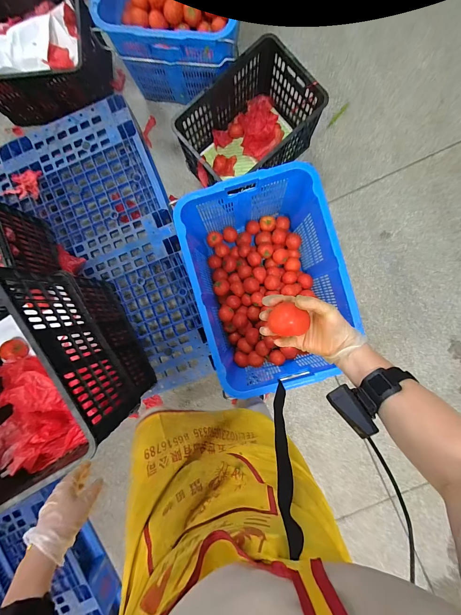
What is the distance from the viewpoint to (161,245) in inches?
42.18

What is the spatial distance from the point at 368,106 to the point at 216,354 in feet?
4.226

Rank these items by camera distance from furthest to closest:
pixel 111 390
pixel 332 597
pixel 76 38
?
pixel 76 38 > pixel 111 390 > pixel 332 597

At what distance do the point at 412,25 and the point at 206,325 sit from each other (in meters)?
1.633

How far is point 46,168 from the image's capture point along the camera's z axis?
109.5cm

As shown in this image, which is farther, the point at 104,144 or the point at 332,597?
the point at 104,144

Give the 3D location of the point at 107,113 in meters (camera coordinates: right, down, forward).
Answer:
(-0.490, -0.774, 1.063)

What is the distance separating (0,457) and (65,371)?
30.6 centimetres

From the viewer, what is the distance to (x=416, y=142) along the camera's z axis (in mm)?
1185

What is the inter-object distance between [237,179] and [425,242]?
908 mm

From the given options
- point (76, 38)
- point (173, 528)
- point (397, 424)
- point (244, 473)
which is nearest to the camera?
point (397, 424)

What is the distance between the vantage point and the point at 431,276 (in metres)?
1.169

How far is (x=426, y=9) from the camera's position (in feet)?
3.862

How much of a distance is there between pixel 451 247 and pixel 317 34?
1.104m

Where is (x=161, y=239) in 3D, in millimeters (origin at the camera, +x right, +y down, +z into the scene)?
(-276, -274, 1067)

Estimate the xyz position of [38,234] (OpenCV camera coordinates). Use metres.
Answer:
(-0.761, -0.291, 1.053)

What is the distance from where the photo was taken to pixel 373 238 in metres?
1.191

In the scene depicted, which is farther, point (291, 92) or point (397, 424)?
point (291, 92)

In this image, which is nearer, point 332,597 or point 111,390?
point 332,597

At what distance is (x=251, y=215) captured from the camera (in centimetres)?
113.8

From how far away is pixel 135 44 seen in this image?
921 millimetres

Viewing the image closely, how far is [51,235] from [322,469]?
4.984 ft

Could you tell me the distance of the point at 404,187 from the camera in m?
1.190
